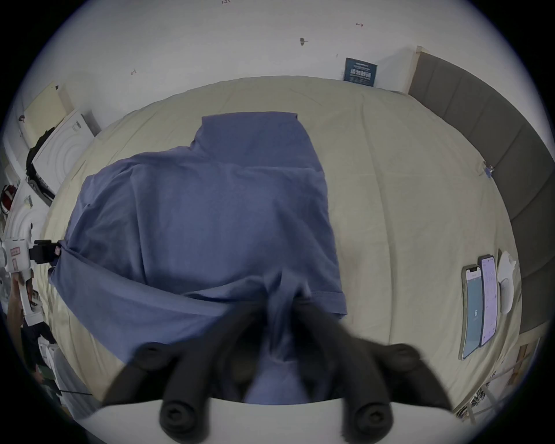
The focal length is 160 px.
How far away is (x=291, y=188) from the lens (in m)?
0.18

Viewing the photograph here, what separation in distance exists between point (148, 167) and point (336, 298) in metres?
0.33

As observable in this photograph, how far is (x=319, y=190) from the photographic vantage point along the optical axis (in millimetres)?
177

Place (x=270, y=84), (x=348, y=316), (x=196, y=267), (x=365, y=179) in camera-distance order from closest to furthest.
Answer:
1. (x=348, y=316)
2. (x=196, y=267)
3. (x=365, y=179)
4. (x=270, y=84)

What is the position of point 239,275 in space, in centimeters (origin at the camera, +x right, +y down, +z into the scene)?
(-3.6, 5.0, 14.5)

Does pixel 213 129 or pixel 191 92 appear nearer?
pixel 213 129

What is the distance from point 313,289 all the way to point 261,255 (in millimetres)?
57

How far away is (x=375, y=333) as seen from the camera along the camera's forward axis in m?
0.12

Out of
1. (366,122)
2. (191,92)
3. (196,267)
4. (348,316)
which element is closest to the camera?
(348,316)

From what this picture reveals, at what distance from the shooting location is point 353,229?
16.7cm

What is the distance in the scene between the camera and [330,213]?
17.7 centimetres

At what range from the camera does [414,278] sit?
13.5 centimetres

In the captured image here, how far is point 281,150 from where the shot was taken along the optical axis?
0.20 m

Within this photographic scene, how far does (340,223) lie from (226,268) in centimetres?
12.7

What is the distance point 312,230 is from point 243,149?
5.50 inches

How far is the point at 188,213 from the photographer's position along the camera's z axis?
177 millimetres

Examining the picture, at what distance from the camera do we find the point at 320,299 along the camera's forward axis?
5.01 inches

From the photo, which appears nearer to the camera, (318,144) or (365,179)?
(365,179)

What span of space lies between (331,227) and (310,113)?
26.5 cm

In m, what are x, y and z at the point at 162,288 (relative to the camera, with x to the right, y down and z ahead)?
(-0.122, 0.070, 0.137)

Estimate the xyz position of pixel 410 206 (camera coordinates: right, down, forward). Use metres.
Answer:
(0.182, -0.021, 0.176)

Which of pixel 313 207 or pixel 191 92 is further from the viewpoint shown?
pixel 191 92

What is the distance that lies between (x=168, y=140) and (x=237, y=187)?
25.8 cm
